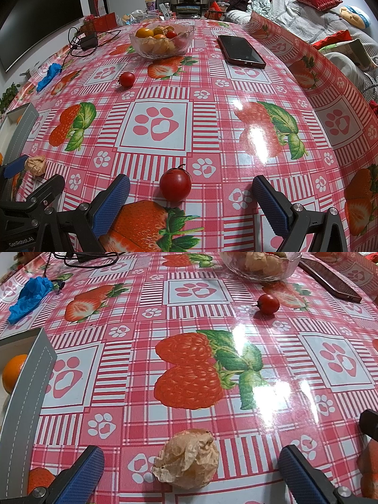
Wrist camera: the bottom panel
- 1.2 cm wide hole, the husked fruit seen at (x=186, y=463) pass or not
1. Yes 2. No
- 2. No
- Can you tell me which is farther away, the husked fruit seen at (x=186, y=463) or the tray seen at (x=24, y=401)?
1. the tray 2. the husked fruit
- 1. the tray
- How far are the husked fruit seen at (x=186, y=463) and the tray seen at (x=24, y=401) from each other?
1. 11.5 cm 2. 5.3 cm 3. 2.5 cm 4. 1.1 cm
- 1. 11.5 cm
